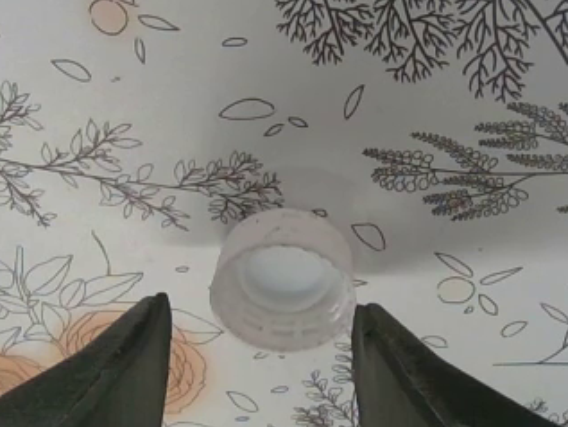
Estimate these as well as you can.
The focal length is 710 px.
measured distance point <484, 122> to the cap at pixel <282, 277>: 5cm.
the cap at pixel <282, 277> range from camera: 15cm.
point <97, 33> camera range: 14cm.
depth order point <484, 122> vs point <106, 219> - farther: Point <106, 219>.
depth of point <352, 214>: 15cm.
line length point <120, 173> to point <97, 33>: 3cm.
